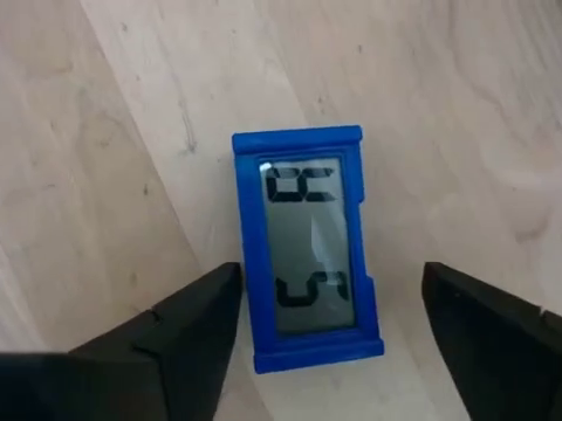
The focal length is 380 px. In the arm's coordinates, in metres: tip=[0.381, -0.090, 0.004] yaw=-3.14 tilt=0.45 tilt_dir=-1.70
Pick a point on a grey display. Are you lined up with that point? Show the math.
Grey display: at (301, 183)
Going straight down, the gripper lands at: (331, 276)
Gap right in the image ≈ -0.010 m
Gap up in the image ≈ 0.024 m
Image right, in the arm's axes = (cos(yaw), sin(yaw)) = (cos(-3.14), sin(-3.14)) = (-1.000, -0.002)
Image up, in the arm's axes = (-sin(yaw), cos(yaw)) = (0.002, -1.000)
Move = gap right × image right + gap up × image up = -0.010 × (-1.000, -0.002) + 0.024 × (0.002, -1.000) = (0.010, -0.024) m
Goal = tip + move = (0.381, -0.090) + (0.010, -0.024) = (0.391, -0.114) m
Distance to move = √(0.010² + (-0.024)²) = 0.026 m
Lined up (within 0.02 m)? 0.026 ≥ 0.02, so no
